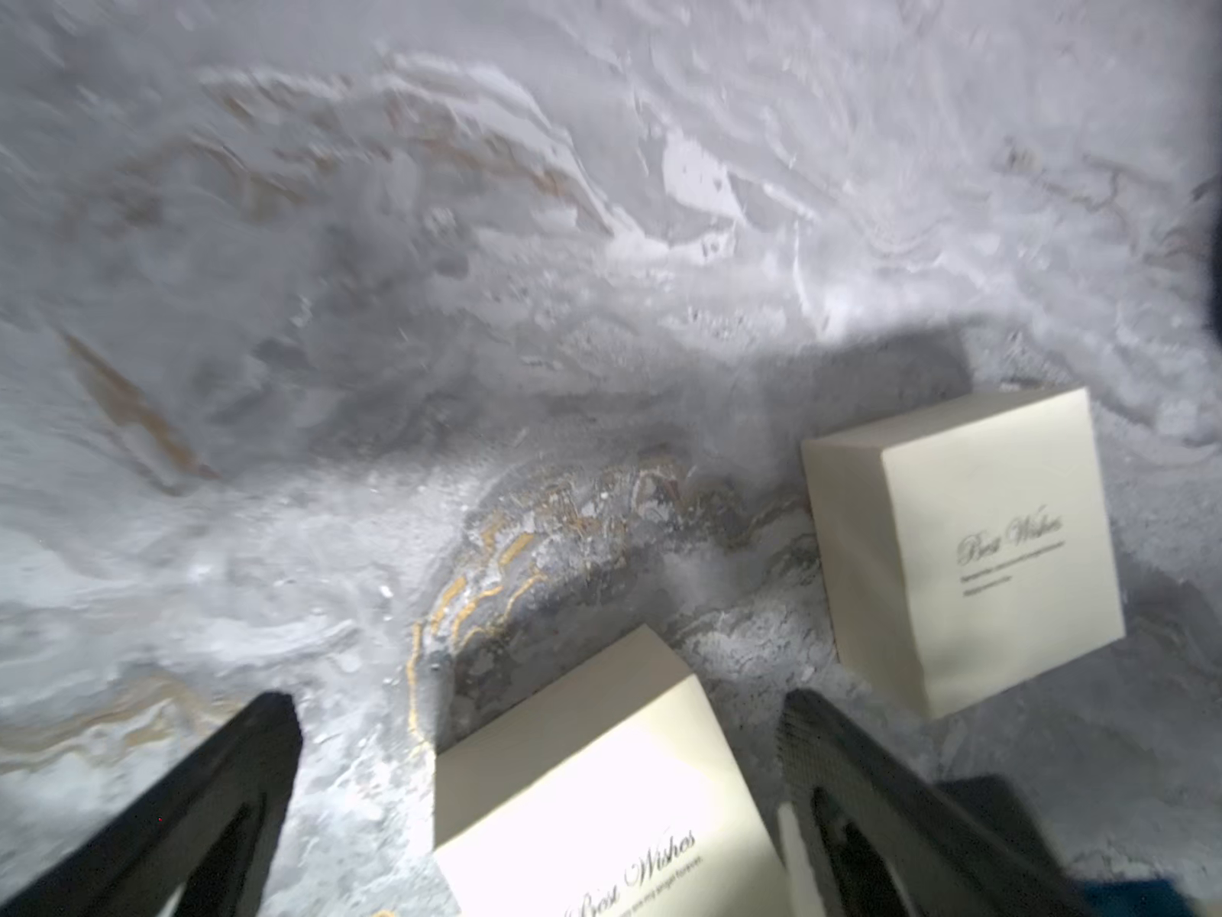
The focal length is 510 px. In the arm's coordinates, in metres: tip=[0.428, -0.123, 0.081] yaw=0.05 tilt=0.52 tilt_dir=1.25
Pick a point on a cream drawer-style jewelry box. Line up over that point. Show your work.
Cream drawer-style jewelry box: pixel (958, 494)
Where the gripper would land: (499, 605)
Offset right in the image: about 0.135 m
Offset up in the image: about 0.033 m
Image right, in the arm's axes = (cos(yaw), sin(yaw)) = (cos(0.05), sin(0.05)) = (0.999, 0.050)
Image up, in the arm's axes = (-sin(yaw), cos(yaw)) = (-0.050, 0.999)
Move = offset right * image right + offset up * image up = 0.135 * (0.999, 0.050) + 0.033 * (-0.050, 0.999) = (0.133, 0.040) m
Target = tip + move = (0.428, -0.123) + (0.133, 0.040) = (0.561, -0.083) m
Length of the move = sqrt(0.133^2 + 0.040^2) = 0.139 m
Lined up before moving (within 0.02 m)? 0.139 >= 0.02, so no
